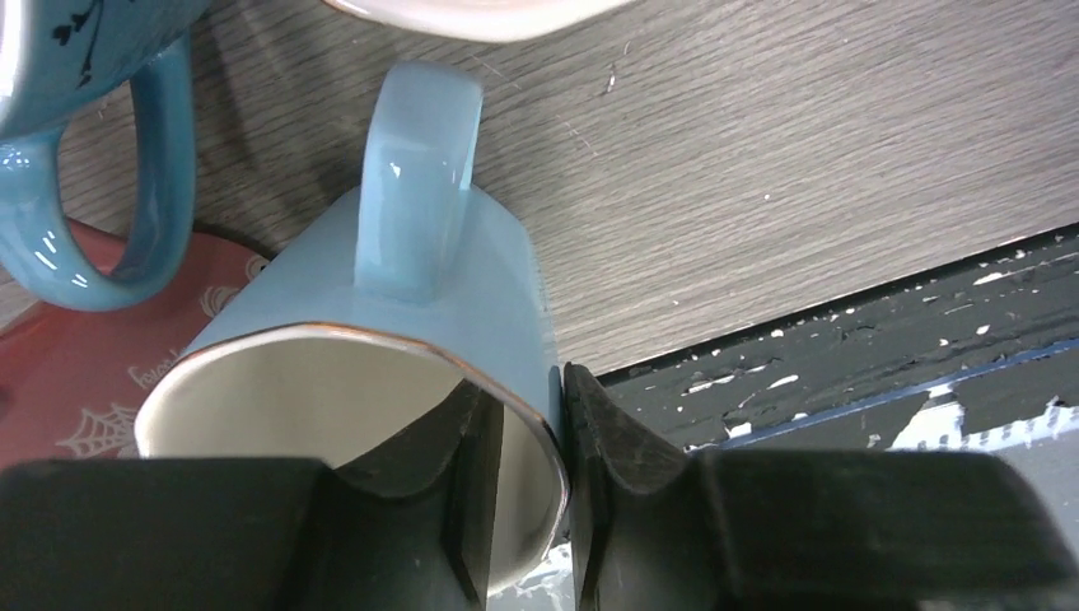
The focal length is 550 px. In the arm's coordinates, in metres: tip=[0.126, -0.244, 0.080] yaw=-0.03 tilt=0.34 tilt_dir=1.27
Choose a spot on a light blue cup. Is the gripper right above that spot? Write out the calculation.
Light blue cup: at (80, 45)
Spot straight below the gripper: (530, 374)
Error right in the picture ~ -0.068 m
Error up in the picture ~ 0.084 m
Picture right, in the arm's axes = (cos(yaw), sin(yaw)) = (cos(-0.03), sin(-0.03)) = (1.000, -0.030)
Picture up, in the arm's axes = (-sin(yaw), cos(yaw)) = (0.030, 1.000)
Move = error right * picture right + error up * picture up = -0.068 * (1.000, -0.030) + 0.084 * (0.030, 1.000) = (-0.065, 0.086) m
Goal = tip + move = (0.126, -0.244) + (-0.065, 0.086) = (0.061, -0.158) m
Length of the move = sqrt((-0.065)**2 + 0.086**2) = 0.108 m
Lined up (within 0.02 m)? 0.108 >= 0.02, so no
